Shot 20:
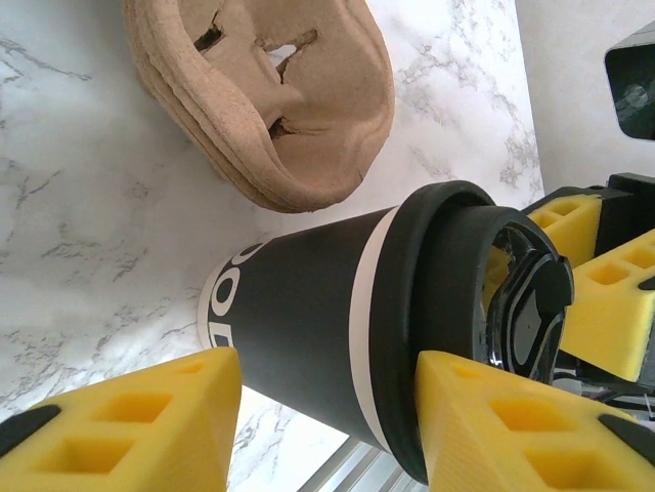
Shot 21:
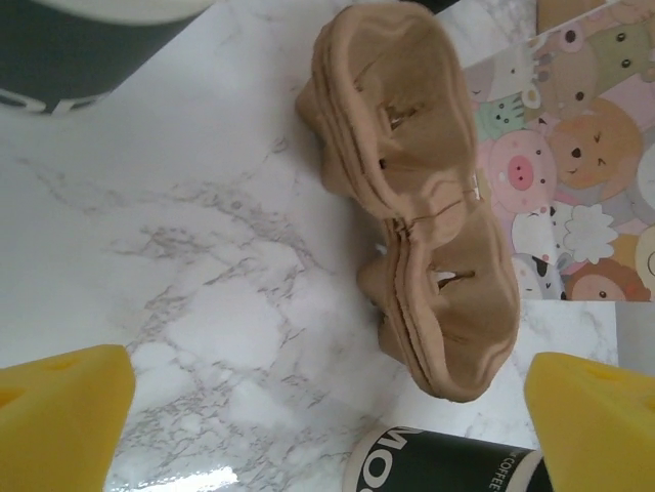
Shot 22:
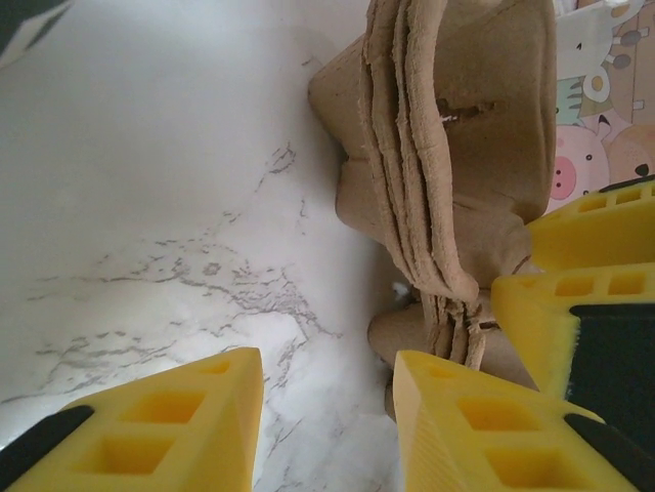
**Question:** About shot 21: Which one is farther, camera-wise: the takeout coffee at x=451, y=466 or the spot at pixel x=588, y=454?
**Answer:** the takeout coffee at x=451, y=466

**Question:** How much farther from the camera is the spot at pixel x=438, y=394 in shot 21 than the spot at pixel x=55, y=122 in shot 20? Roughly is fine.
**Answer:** 69 millimeters

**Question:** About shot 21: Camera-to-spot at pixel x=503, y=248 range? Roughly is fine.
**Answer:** 254 millimeters

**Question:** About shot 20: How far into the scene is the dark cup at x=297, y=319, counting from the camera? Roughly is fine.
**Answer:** 128 millimeters

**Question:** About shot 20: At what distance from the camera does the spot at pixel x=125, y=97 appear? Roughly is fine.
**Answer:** 155 millimeters

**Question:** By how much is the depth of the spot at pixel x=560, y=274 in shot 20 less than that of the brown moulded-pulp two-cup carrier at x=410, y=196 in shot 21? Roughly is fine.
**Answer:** 75 millimeters

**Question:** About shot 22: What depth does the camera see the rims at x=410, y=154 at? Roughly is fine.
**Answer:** 99 millimeters

